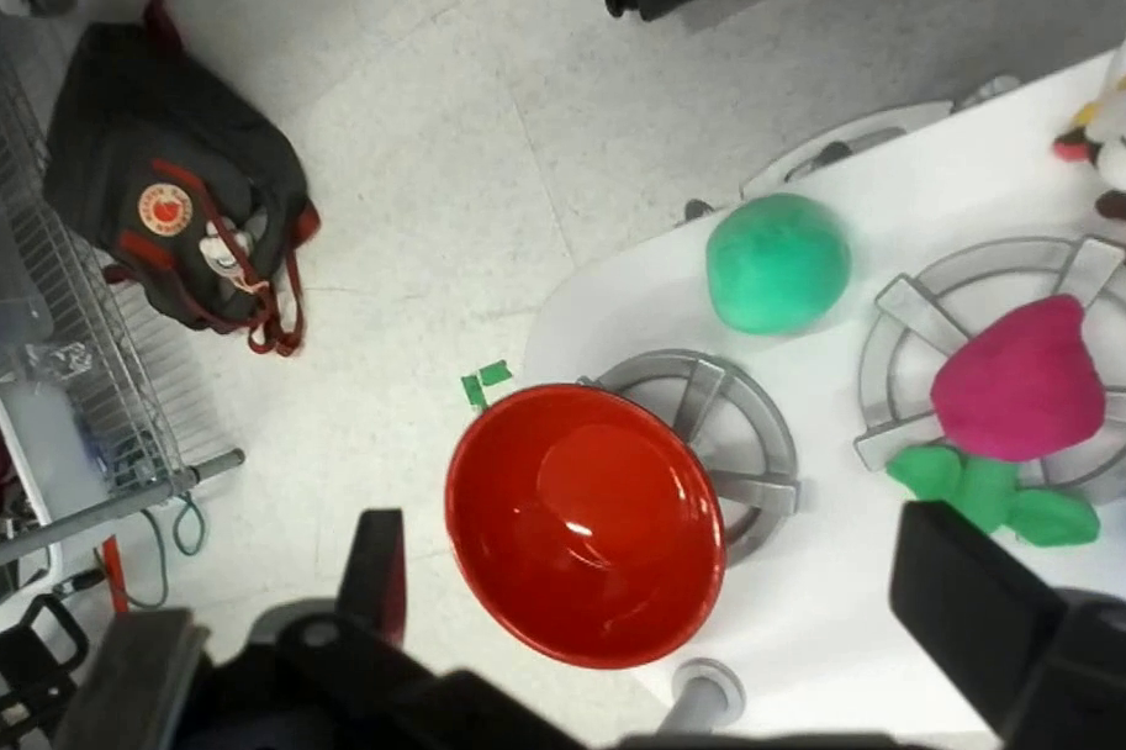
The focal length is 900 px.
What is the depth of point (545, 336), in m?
0.580
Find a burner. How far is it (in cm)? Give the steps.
Location: (686, 386)
Edge pixels: (646, 353), (783, 521)
Size in the image = √((783 − 646)² + (521 − 353)²) = 217 px
Actual size ≈ 12.5 cm
Distance from the camera = focal length × actual size ÷ size in the image = 900 × 12.5 ÷ 217 = 51.8 cm
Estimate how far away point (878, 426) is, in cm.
47.9
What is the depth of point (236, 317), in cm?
126.4
